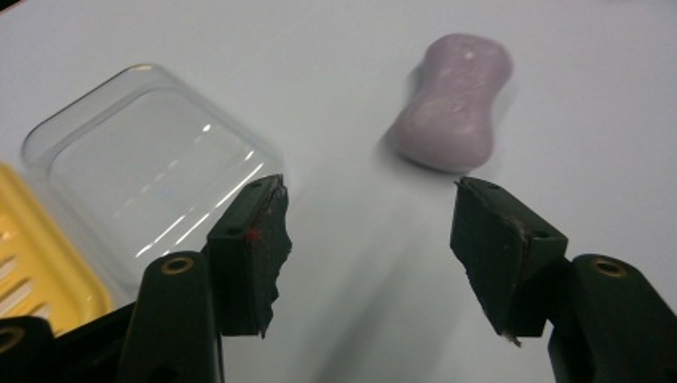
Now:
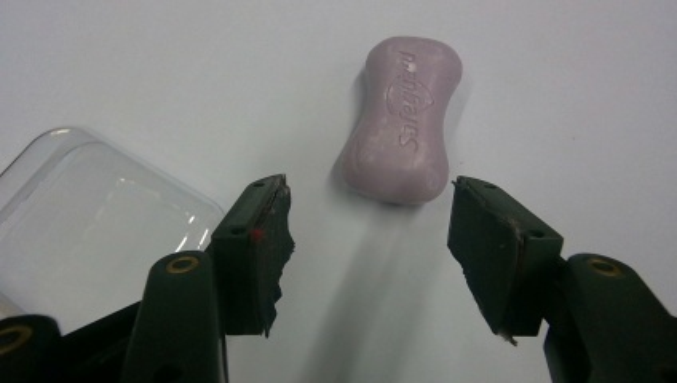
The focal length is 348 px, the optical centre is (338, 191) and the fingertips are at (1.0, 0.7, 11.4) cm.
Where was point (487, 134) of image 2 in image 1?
[530, 131]
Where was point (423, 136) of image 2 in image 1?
[475, 107]
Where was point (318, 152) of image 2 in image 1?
[371, 122]
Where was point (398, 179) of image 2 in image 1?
[447, 141]
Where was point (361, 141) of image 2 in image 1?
[417, 105]
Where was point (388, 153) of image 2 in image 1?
[441, 118]
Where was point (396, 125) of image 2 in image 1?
[450, 97]
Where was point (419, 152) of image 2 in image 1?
[469, 120]
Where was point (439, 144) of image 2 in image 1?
[488, 118]
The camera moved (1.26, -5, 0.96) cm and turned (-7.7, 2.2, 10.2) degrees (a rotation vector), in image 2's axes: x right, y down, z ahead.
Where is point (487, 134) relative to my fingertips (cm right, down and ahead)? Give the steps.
Same point in image 1: (530, 131)
Lens distortion: small
With the camera's turn undone = (530, 131) rotated by (7.7, -2.2, -10.2) degrees = (502, 50)
Disparity in y = 50 - 134 = -84 px
Pixels from centre = 50 - 191 = -141 px
Depth = (focal length × move down - pixels from centre × move ahead) / disparity = (348 × (-5) - (-141) × 0.96) / (-84) = (-1740 - (-135.36)) / (-84) = -1604.64 / (-84) = 19.1 cm
Right of the camera = (x - centre x) × depth / focal length = (487 - 338) × 19.1 / 348 = 8.2 cm
Down from the camera = (y - centre y) × depth / focal length = (134 - 191) × 19.1 / 348 = -3.1 cm
Offset = (right, down, depth) - fingertips = (8.2, -3.1, 19.1) - (1.0, 0.7, 11.4) = (7.2, -3.8, 7.7) cm
Is that point where the fingertips would close? no
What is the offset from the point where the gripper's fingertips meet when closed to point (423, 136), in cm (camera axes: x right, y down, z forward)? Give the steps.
Same point in image 1: (475, 107)
Lens distortion: small
With the camera's turn undone = (475, 107) rotated by (7.7, -2.2, -10.2) degrees = (444, 34)
Disparity in y = 34 - 136 = -102 px
Pixels from centre = 34 - 191 = -157 px
Depth = (focal length × move down - pixels from centre × move ahead) / disparity = (348 × (-5) - (-157) × 0.96) / (-102) = (-1740 - (-150.72)) / (-102) = -1589.28 / (-102) = 15.6 cm
Right of the camera = (x - centre x) × depth / focal length = (423 - 338) × 15.6 / 348 = 3.8 cm
Down from the camera = (y - centre y) × depth / focal length = (136 - 191) × 15.6 / 348 = -2.5 cm
Offset = (right, down, depth) - fingertips = (3.8, -2.5, 15.6) - (1.0, 0.7, 11.4) = (2.8, -3.2, 4.2) cm
Is that point where the fingertips would close? no
